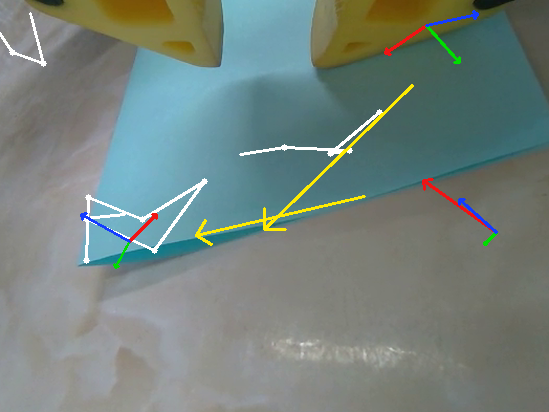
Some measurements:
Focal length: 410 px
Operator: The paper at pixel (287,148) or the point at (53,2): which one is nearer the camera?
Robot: The point at (53,2).
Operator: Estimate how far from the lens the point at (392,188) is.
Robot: 68 mm.
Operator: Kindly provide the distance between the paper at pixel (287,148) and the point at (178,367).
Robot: 48 mm.
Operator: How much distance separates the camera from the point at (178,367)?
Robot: 79 mm.
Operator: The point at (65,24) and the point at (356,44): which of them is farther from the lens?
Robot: The point at (65,24).
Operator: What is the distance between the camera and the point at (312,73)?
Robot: 90 mm.
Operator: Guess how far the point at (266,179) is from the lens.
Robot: 83 mm.
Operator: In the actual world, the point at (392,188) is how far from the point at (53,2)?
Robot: 61 mm.
